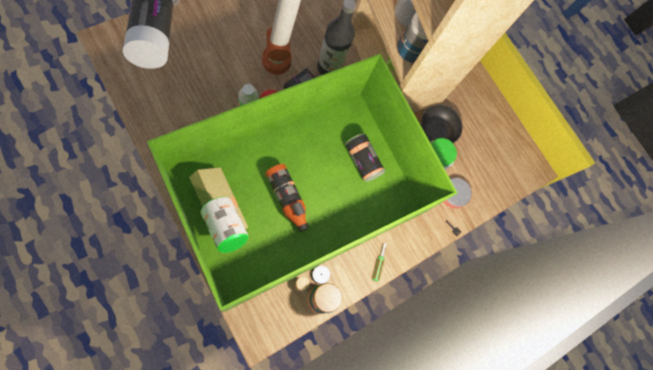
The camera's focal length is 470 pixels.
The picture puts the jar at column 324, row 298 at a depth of 3.7 feet.
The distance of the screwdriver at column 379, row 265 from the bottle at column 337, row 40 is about 2.0 feet.
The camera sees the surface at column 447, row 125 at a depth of 4.6 feet.
